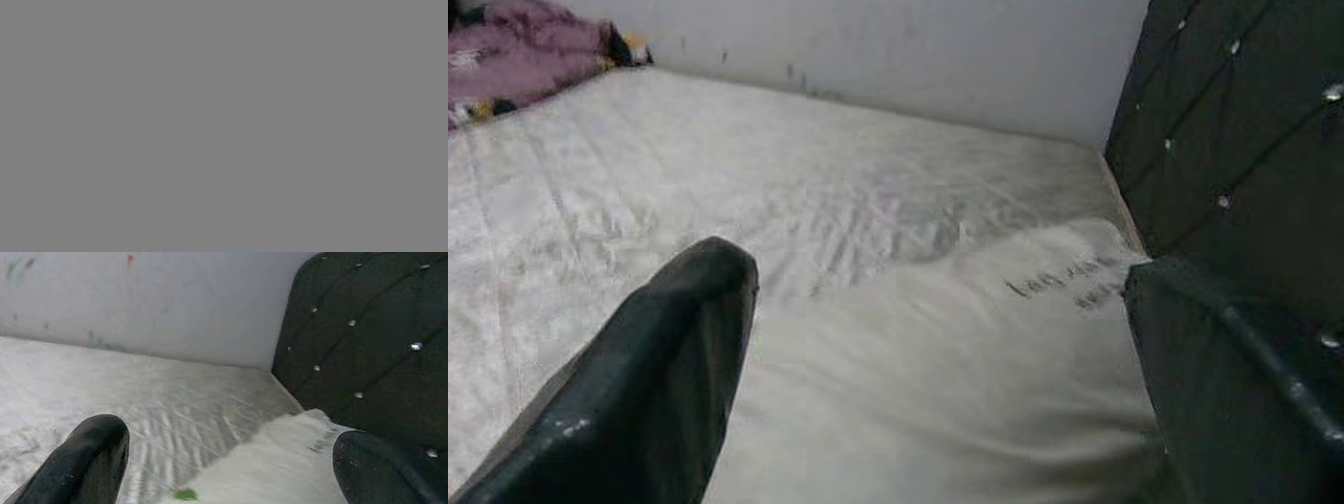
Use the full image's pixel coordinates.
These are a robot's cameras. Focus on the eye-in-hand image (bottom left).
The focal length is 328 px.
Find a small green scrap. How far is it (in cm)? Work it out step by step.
Location: (186, 495)
Endpoints: (173, 494), (197, 494)
Apparent size = 197 - 173 = 24 px
Physical size ~ 4.0 cm
Distance from the camera = focal length * physical size / apparent size = 328 * 4.0 / 24 = 54.7 cm
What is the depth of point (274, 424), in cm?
79.8
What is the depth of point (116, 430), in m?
0.09
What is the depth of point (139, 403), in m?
1.04
